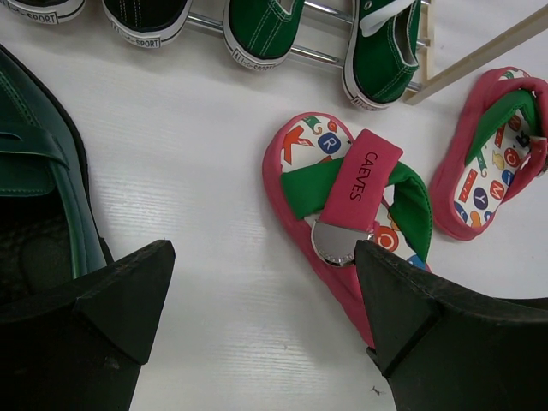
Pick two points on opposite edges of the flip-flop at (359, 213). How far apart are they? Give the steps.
True size ≈ 12.3 cm
Edge pixels: (303, 253), (415, 175)
Size in pixels = √((415 - 303)² + (253 - 175)²) = 136 px
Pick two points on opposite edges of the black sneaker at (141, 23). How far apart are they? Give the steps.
True size ≈ 5.5 cm
Edge pixels: (111, 23), (182, 23)
Size in pixels = 182 - 111 = 71 px
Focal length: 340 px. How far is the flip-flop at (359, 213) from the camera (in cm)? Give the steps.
Depth = focal length × true size / size in pixels = 340 × 12.3 / 136 = 30.8 cm
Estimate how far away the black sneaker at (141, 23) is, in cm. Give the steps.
Depth = focal length × true size / size in pixels = 340 × 5.5 / 71 = 26.3 cm
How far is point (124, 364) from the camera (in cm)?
10.4
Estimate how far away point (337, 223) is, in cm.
28.8
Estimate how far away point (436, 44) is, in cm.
44.1
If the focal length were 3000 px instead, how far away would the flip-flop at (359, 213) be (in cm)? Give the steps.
Depth = focal length × true size / size in pixels = 3000 × 12.3 / 136 = 271.3 cm
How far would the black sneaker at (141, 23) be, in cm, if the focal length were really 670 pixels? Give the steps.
Depth = focal length × true size / size in pixels = 670 × 5.5 / 71 = 51.9 cm
